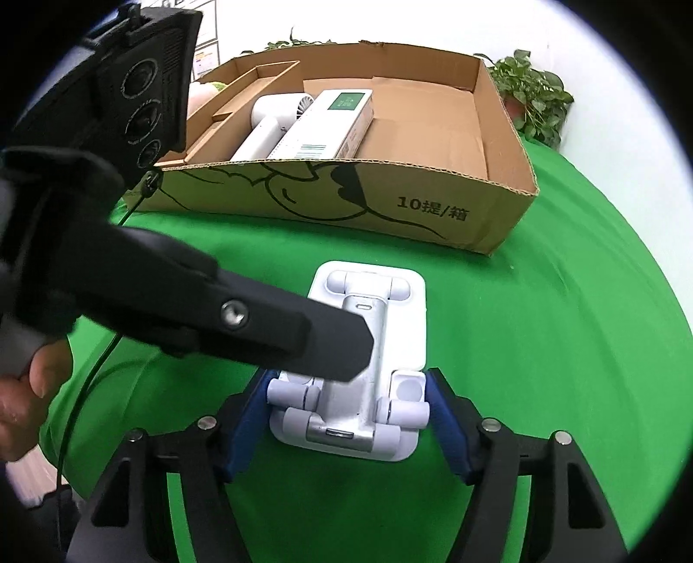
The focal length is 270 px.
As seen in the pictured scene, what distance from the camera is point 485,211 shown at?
0.143m

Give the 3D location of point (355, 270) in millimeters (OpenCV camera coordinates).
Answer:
(4, -14, 135)

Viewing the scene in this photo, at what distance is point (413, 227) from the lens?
0.181 meters

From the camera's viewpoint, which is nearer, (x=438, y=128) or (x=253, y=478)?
(x=253, y=478)

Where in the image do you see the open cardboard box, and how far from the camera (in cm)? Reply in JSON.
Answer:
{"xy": [347, 203], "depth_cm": 17.6}

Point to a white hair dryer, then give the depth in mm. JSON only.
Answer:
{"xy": [269, 125], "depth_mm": 220}

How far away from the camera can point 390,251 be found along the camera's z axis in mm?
186

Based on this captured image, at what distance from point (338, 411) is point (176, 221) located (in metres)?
0.243

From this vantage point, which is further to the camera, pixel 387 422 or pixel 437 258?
pixel 437 258

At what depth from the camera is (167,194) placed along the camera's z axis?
200 mm

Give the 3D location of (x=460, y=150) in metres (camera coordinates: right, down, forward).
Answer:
(0.119, -0.157, 0.232)

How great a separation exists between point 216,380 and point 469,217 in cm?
17.9

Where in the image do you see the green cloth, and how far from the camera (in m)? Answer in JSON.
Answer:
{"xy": [542, 347], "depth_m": 0.133}

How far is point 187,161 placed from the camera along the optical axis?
170mm

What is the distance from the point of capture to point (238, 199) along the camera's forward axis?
0.195 metres

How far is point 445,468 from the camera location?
3.74 inches

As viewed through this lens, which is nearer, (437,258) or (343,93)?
(437,258)

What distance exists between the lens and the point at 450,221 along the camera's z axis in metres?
0.163

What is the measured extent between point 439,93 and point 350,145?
0.232m

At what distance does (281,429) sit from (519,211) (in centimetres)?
17.3
